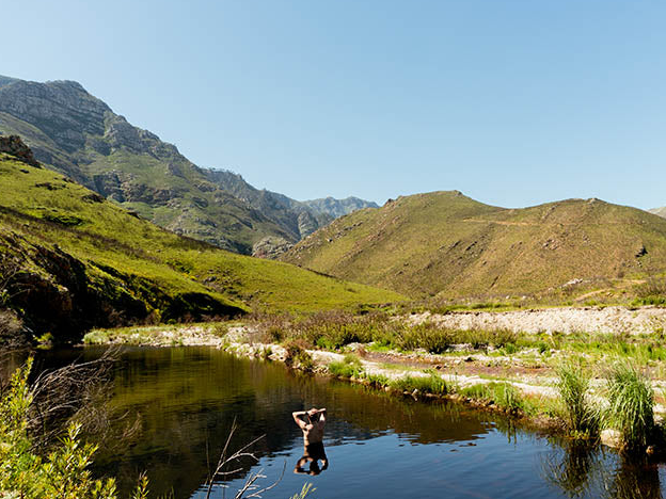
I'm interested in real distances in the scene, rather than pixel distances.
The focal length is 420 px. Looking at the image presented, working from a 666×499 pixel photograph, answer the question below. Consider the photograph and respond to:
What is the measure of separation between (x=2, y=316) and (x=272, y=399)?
11.9 meters

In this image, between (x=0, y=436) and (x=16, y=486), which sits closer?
(x=16, y=486)

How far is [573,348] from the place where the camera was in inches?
843

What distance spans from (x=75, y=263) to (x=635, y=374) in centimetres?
6470

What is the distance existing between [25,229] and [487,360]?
77.5 m

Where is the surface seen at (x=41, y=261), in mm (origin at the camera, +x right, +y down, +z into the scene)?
(-32044, 1413, 48113)

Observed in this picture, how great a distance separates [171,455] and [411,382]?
1033cm

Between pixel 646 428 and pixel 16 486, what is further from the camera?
pixel 646 428

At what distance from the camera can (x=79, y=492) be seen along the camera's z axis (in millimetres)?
4156

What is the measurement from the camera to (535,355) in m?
21.8

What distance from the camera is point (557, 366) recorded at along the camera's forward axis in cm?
1184

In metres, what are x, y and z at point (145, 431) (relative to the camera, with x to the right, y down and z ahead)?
(-5.75, 5.63, 13.30)

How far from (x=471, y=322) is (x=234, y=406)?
83.4 feet

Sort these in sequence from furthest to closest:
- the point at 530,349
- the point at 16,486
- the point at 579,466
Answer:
the point at 530,349 → the point at 579,466 → the point at 16,486

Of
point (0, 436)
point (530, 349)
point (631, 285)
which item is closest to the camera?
point (0, 436)

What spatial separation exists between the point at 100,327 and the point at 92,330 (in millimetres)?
3383

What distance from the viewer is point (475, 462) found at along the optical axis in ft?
32.8

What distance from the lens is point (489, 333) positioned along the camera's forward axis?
88.8 ft

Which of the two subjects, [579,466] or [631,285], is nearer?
[579,466]

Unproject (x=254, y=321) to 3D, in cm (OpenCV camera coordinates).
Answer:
(-1084, 1012, 5950)

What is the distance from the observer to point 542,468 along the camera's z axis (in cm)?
932

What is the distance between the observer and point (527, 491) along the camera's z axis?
8299 millimetres

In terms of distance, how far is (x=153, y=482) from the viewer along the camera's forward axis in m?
9.30
